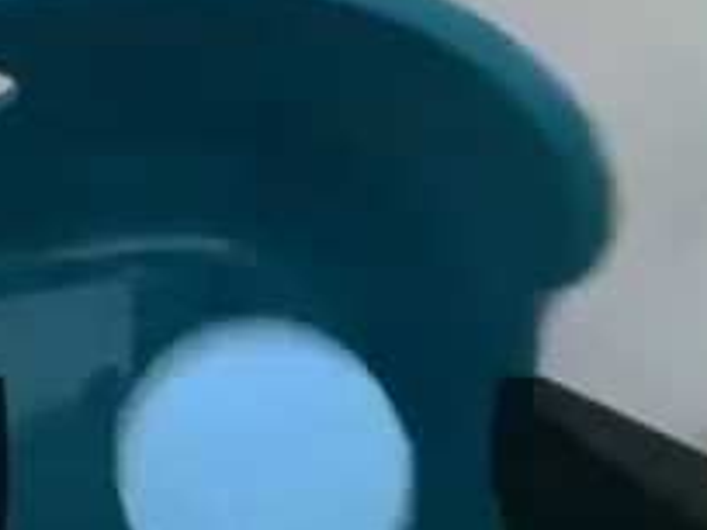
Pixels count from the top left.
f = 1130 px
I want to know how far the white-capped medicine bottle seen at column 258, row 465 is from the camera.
4.0 inches
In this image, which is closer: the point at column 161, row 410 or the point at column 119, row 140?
The point at column 161, row 410
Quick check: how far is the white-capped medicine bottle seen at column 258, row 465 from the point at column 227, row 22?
1.5 inches
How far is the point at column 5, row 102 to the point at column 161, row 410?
1.3 inches
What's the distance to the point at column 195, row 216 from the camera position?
6.0 inches
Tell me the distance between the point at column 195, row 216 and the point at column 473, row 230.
2.0 inches
